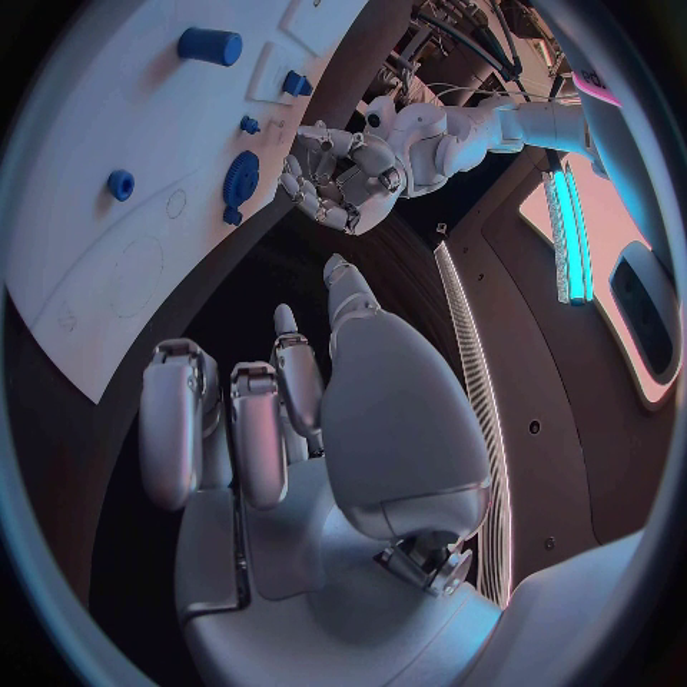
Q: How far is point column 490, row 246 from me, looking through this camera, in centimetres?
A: 168.7
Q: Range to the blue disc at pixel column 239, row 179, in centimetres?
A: 17.4
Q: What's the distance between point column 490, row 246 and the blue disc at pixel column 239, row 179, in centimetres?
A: 249.3
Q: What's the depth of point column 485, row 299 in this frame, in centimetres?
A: 157.5
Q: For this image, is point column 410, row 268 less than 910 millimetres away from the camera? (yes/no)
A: No.
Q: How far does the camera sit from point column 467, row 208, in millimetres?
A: 2182
